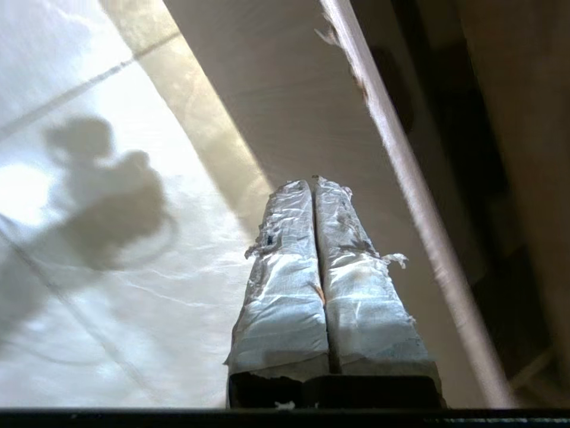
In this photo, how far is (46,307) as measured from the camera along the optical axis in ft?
1.82

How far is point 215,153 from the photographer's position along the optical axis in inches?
23.76

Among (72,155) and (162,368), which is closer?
(72,155)

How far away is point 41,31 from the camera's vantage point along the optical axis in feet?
1.60

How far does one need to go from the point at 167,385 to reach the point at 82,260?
0.869 ft

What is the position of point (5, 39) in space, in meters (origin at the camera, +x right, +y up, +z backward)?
(-0.354, 0.221, -0.474)

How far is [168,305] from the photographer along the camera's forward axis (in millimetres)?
623

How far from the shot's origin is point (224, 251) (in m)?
0.64

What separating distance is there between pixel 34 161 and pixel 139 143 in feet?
0.46

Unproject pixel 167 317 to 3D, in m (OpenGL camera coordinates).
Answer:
(-0.194, -0.171, -0.626)

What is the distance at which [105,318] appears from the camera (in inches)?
23.21

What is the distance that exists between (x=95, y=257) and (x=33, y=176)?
0.464 feet

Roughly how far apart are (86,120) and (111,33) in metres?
0.12

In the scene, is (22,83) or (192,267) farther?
(192,267)

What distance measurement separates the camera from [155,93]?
553 mm

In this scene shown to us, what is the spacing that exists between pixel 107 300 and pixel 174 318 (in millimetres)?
109

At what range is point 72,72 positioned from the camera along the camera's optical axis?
0.51 m

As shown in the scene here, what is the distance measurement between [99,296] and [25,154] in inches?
9.03

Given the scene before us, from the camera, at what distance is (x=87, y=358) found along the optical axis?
59.3 centimetres

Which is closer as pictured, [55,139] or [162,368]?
[55,139]

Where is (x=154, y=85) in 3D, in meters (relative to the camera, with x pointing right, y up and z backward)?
(-0.190, 0.186, -0.551)
